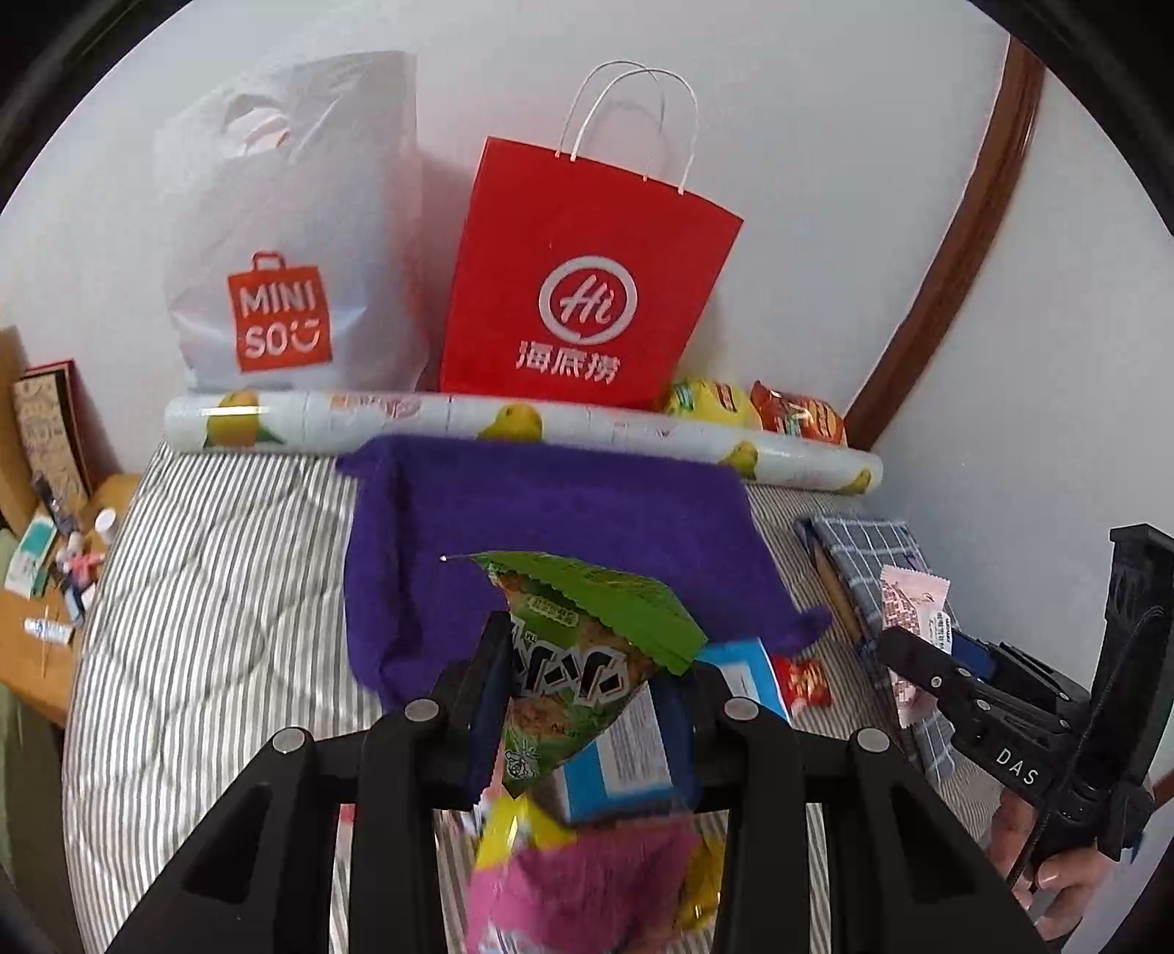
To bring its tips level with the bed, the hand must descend 16.7 cm.
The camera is 28.0 cm above the bed.
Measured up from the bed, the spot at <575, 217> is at 22.5 cm.
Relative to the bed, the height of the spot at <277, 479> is 0.0 cm.
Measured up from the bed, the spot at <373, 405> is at 6.0 cm.
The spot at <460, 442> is 3.7 cm above the bed.
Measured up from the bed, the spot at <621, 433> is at 5.6 cm.
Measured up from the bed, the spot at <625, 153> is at 29.2 cm.
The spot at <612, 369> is 9.4 cm above the bed.
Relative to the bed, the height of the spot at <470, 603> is 0.0 cm.
